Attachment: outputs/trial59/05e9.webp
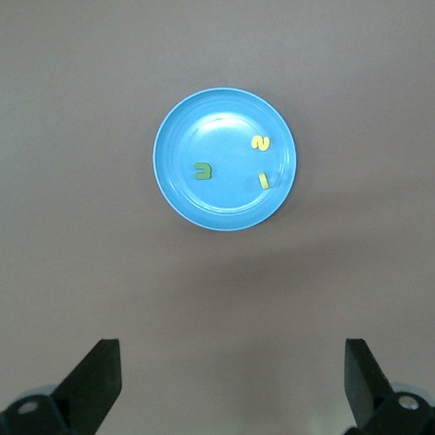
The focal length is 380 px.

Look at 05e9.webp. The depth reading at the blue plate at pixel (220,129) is 21.1 inches.
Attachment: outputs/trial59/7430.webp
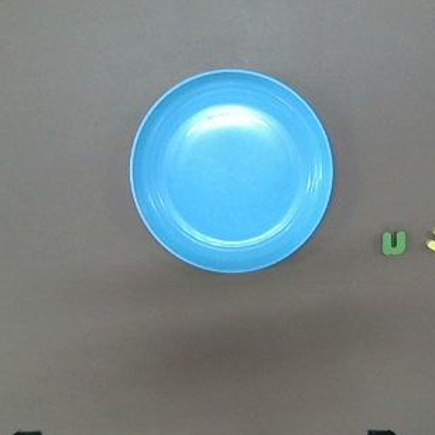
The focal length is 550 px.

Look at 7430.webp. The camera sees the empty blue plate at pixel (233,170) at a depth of 21.7 inches.
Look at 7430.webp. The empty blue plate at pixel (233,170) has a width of 7.8 inches.
